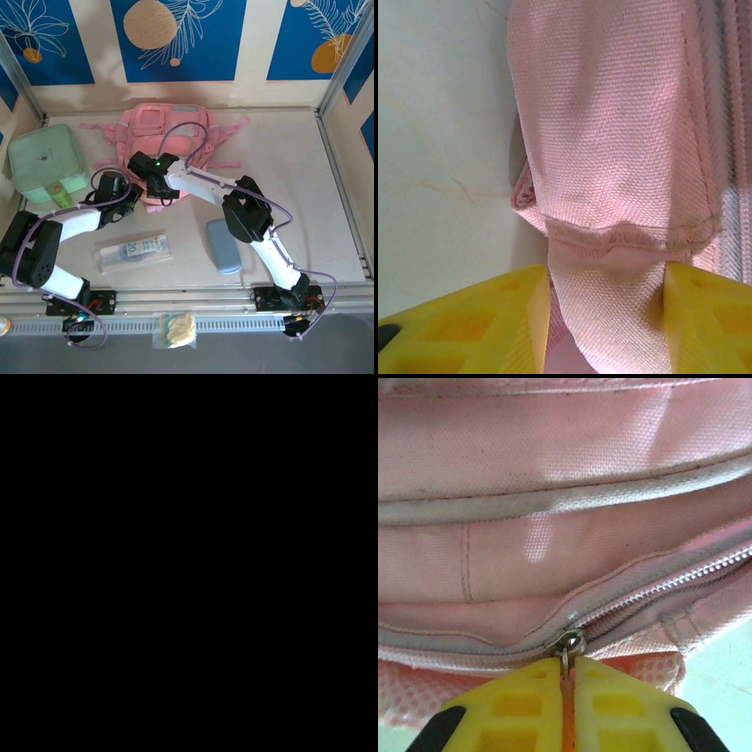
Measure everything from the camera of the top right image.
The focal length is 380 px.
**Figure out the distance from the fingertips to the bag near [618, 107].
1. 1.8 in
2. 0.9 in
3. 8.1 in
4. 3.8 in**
1. 1.8 in

